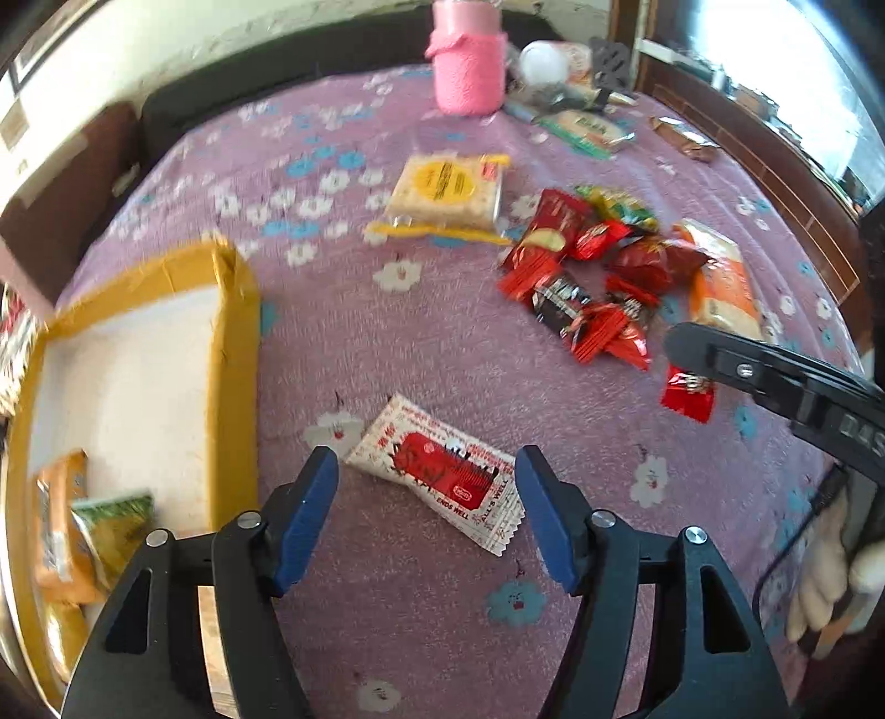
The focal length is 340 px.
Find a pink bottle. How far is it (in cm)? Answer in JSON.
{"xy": [477, 81], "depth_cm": 26.5}
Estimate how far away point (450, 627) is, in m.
0.105
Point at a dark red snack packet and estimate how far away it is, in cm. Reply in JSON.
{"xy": [656, 265], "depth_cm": 15.2}
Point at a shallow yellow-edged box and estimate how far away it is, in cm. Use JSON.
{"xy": [142, 375], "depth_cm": 16.0}
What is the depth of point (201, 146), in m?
0.347
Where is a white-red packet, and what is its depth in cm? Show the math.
Pixel: (462, 478)
Opposite edges: (425, 503), (467, 434)
Size in pixels = √((467 − 425)² + (503 − 434)²) = 81 px
Real size ≈ 3.4 cm
Depth = focal length × real size ÷ size in pixels = 340 × 3.4 ÷ 81 = 14.3 cm
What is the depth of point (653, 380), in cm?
15.1
